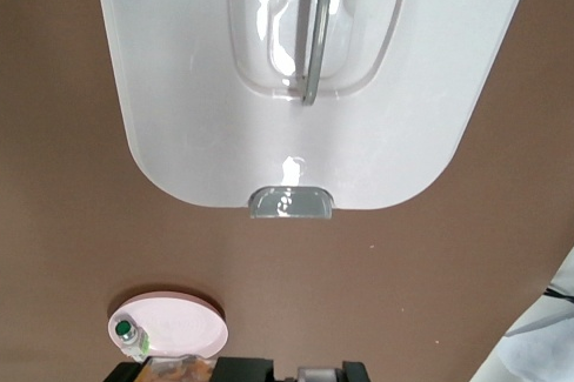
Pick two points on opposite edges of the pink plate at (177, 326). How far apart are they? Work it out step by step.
Physical span ≈ 17.7 cm
Edge pixels: (108, 322), (225, 325)
Span in pixels = √((225 − 108)² + (325 − 322)²) = 117 px
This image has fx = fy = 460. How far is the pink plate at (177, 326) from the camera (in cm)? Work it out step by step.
Distance from the camera = focal length × physical span / span in pixels = 460 × 17.7 / 117 = 69.6 cm
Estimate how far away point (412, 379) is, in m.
0.888
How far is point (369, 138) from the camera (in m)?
0.317
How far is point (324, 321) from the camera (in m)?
0.737
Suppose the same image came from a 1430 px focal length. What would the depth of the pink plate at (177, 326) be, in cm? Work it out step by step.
Distance from the camera = focal length × physical span / span in pixels = 1430 × 17.7 / 117 = 216.3 cm
